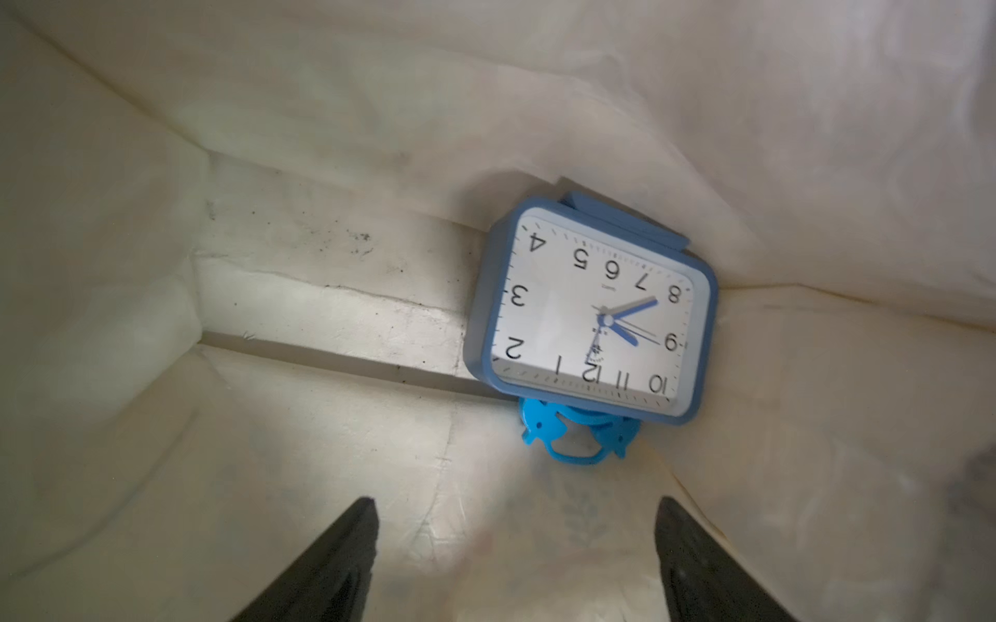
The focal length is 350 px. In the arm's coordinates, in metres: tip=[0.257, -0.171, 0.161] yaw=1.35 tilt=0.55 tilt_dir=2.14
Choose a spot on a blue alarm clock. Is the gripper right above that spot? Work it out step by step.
Blue alarm clock: at (590, 319)
Spot straight below the gripper: (420, 376)
Offset right in the image ≈ 0.085 m
Offset up in the image ≈ 0.040 m
Image right, in the arm's axes = (cos(yaw), sin(yaw)) = (cos(1.35), sin(1.35)) = (0.219, 0.976)
Image up, in the arm's axes = (-sin(yaw), cos(yaw)) = (-0.976, 0.219)
Move = offset right · image right + offset up · image up = 0.085 · (0.219, 0.976) + 0.040 · (-0.976, 0.219) = (-0.020, 0.092) m
Goal = tip + move = (0.257, -0.171) + (-0.020, 0.092) = (0.237, -0.079) m
Length of the move = √((-0.020)² + 0.092²) = 0.094 m
Lined up (within 0.02 m)? 0.094 ≥ 0.02, so no
